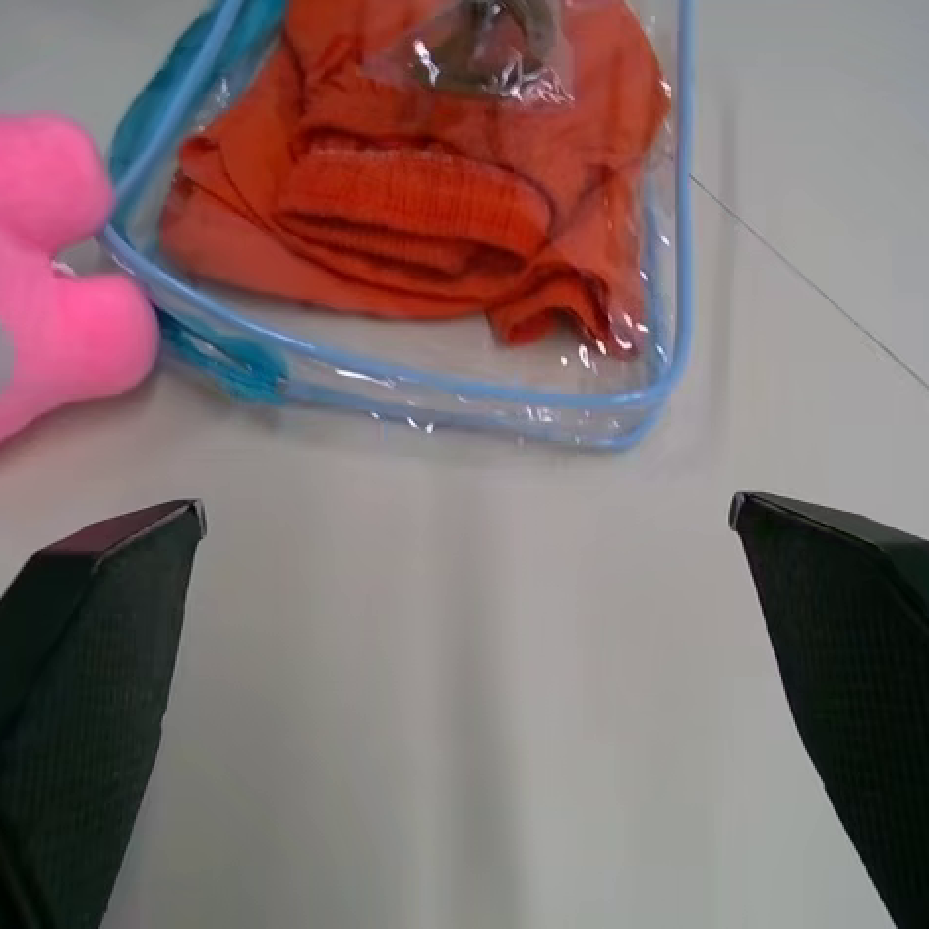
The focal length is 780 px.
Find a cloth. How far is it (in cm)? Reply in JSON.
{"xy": [353, 191], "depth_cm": 26.1}
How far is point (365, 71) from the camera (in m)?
0.291
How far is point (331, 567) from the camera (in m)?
0.226
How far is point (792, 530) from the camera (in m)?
0.090
